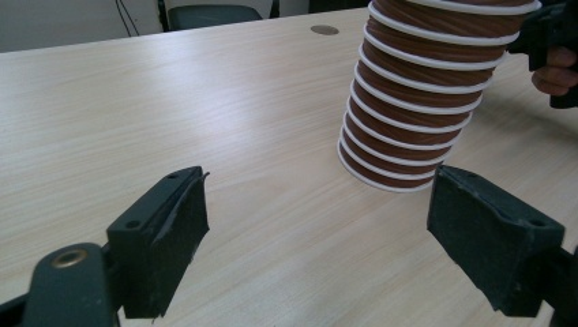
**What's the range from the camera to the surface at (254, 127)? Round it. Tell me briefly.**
About 28 cm.

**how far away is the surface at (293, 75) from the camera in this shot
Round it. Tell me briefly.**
About 37 cm from the camera.

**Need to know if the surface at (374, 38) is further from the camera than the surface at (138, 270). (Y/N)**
Y

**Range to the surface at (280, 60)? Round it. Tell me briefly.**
About 40 cm from the camera.

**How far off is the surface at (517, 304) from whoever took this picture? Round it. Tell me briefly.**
About 7 cm from the camera.

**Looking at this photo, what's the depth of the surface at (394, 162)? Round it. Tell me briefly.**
Maybe 21 cm.

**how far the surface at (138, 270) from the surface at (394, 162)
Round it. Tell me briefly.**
Best guess: 19 cm.

